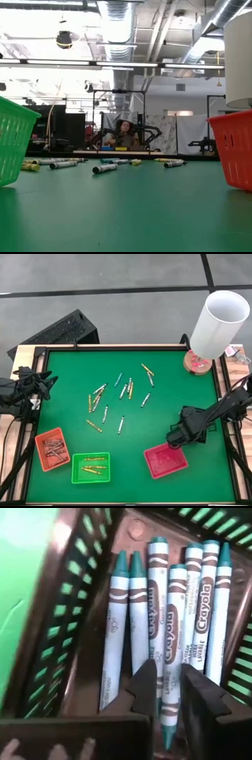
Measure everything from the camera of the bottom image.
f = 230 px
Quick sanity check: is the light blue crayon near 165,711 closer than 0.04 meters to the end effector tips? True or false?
True

